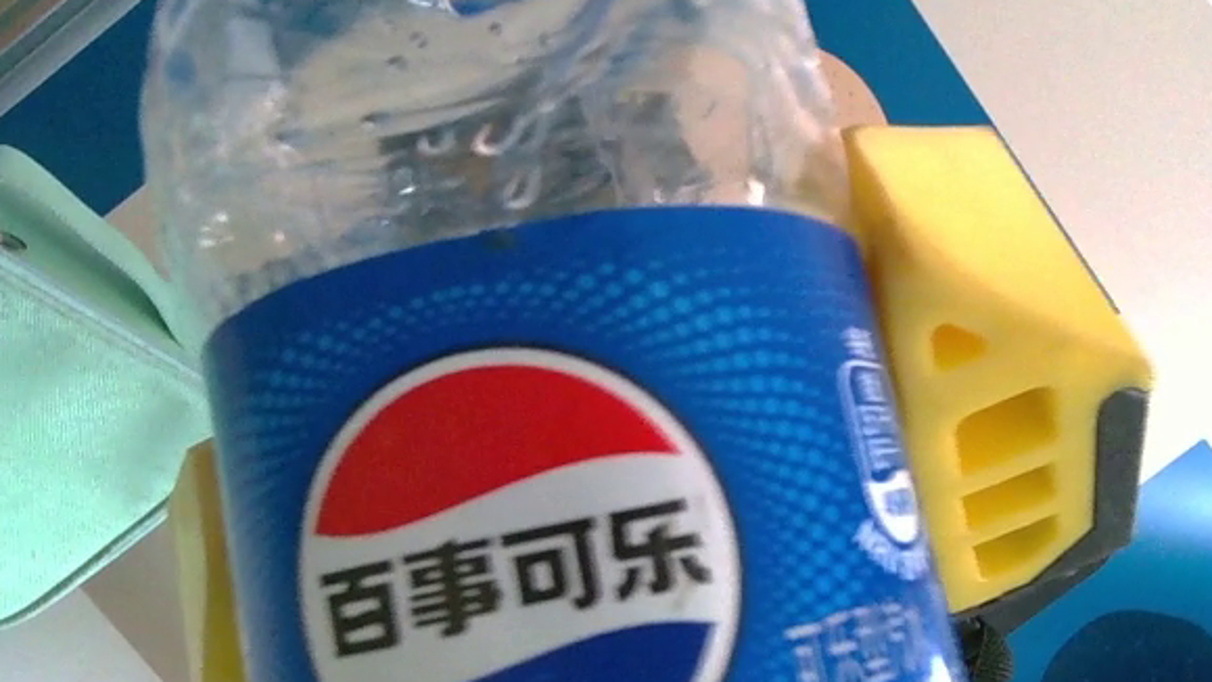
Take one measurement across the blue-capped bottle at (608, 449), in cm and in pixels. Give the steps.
Real size ≈ 5.4 cm
Edge pixels: (228, 518), (890, 399)
Size in the image = √((890 - 228)² + (518 - 399)²) = 673 px
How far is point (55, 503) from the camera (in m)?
0.439
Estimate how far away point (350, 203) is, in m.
0.064
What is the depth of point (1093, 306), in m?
0.078
